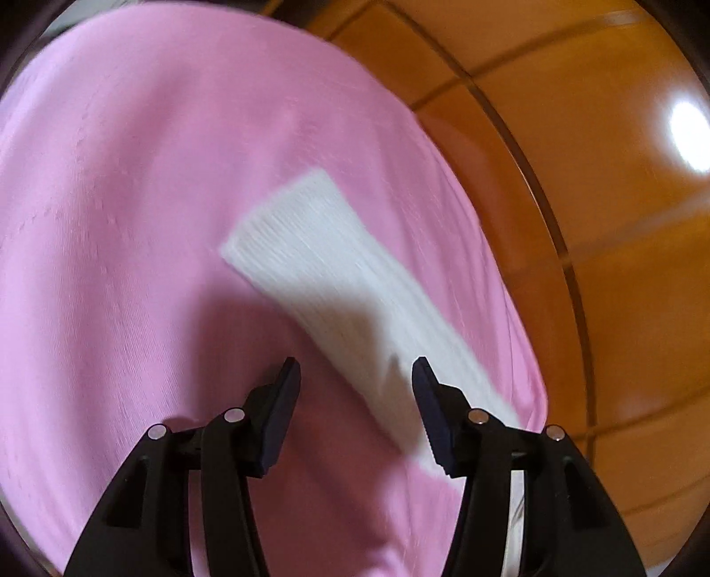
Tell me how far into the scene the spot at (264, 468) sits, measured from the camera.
Depth: 64 millimeters.
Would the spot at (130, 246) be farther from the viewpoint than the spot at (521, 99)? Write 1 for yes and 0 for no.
0
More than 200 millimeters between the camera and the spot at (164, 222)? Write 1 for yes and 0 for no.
0
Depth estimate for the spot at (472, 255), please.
I'd estimate 323 millimeters.
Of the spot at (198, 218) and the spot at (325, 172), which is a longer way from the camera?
I'd go with the spot at (325, 172).
